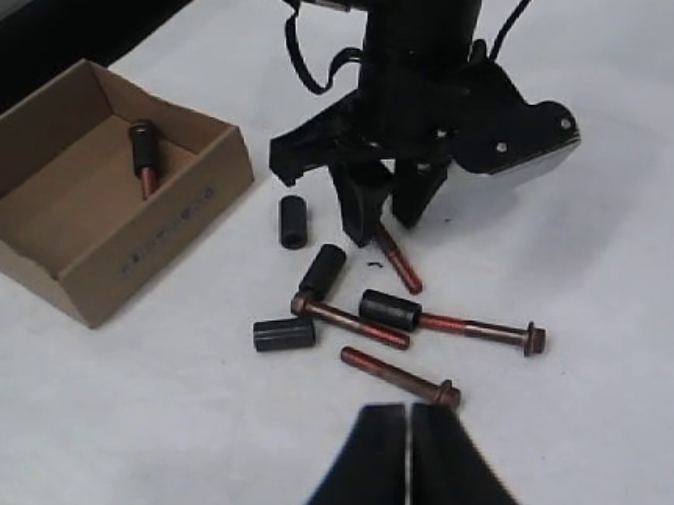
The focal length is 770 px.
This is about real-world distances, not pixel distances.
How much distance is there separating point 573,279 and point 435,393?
0.118 metres

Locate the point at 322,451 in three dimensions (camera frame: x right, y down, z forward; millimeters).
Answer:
(-7, 105, 408)

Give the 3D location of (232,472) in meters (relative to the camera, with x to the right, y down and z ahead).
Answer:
(-0.054, 0.115, 0.408)

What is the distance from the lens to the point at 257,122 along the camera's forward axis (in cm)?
58.2

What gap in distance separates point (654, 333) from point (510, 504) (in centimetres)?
37.5

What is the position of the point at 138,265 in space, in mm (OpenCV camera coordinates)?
(-120, 8, 482)

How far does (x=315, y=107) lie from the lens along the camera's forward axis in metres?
0.585

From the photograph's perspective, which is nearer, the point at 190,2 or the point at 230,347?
the point at 230,347

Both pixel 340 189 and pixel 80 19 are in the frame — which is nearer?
pixel 340 189

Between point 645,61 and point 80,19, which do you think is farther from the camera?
point 80,19

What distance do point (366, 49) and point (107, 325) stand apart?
23.3 cm

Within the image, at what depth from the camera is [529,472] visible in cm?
38.5

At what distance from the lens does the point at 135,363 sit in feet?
1.509

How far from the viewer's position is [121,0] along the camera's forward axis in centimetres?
68.2

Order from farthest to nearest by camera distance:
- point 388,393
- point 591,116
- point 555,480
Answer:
point 591,116 > point 388,393 > point 555,480

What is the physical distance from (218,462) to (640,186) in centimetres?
31.2

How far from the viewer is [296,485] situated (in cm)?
39.9

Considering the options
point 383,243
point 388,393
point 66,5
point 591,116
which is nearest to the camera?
point 388,393

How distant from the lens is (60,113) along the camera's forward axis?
1.865 feet

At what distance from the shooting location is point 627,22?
0.602m

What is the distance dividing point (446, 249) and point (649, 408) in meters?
0.154

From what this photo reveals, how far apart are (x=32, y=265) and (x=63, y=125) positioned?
161mm

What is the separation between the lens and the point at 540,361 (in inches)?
16.66
